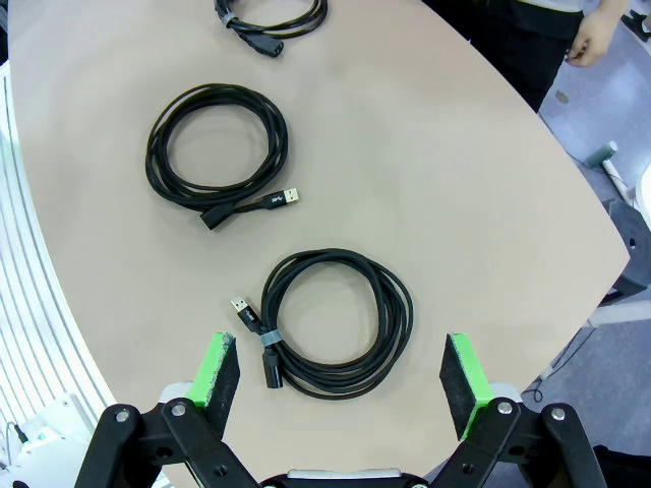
- Depth to the surface at 381,439, please.
[A] 202 mm
[B] 129 mm
[C] 315 mm
[D] 492 mm
- [C]
- If you measured from the camera, would the surface at 565,234 or the surface at 515,27 be closer?
[A] the surface at 565,234
[B] the surface at 515,27
- [A]
- distance from the surface at 515,27 to the surface at 24,359?
[A] 10053 mm
[B] 1015 mm
[C] 2179 mm
[D] 4681 mm
- [B]
- Does the surface at 190,48 fall at a range of less than 300 mm from the camera?
[A] No
[B] Yes
- [A]
